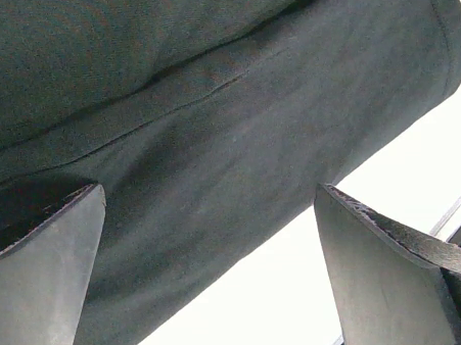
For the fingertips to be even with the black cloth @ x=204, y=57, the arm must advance 0.042 metres.
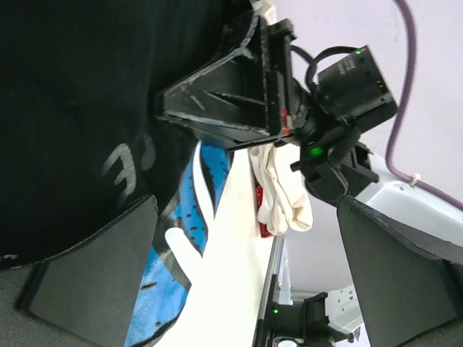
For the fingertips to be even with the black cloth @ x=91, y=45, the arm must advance 0.042 metres.
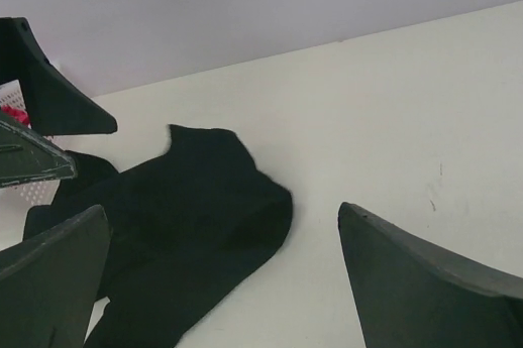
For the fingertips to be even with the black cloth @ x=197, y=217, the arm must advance 0.185 metres.
